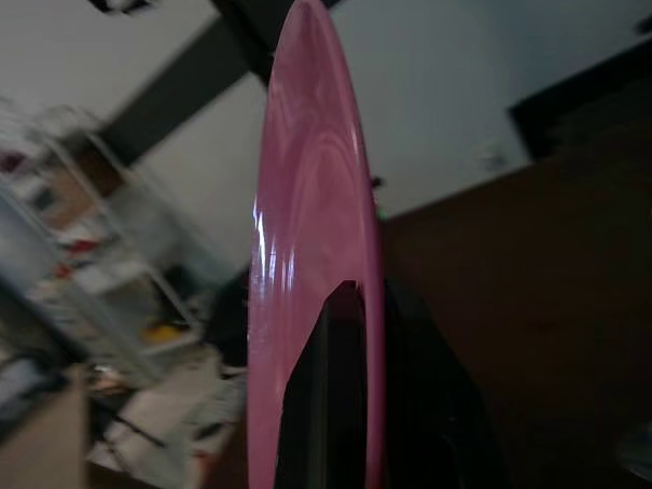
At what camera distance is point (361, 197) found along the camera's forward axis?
3.02 inches

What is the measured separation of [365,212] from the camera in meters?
0.076

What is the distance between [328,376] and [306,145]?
0.129 meters

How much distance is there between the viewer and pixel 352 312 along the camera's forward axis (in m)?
0.085

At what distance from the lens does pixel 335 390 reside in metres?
0.068

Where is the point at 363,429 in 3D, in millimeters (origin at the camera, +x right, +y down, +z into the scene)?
(6, 27, 64)

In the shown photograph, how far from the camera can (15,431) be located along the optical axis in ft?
2.553

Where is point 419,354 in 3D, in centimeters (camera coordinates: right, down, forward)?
(1.6, 1.9, 7.5)

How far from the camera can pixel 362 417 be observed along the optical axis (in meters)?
0.066

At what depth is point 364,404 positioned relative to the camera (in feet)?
0.222

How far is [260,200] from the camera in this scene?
0.229m

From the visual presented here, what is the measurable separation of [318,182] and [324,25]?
0.259 feet

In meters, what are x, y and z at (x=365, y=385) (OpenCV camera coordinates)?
(0.006, 0.022, 0.069)

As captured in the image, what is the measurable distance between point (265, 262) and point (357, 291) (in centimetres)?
14.2

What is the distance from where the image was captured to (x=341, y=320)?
82 mm
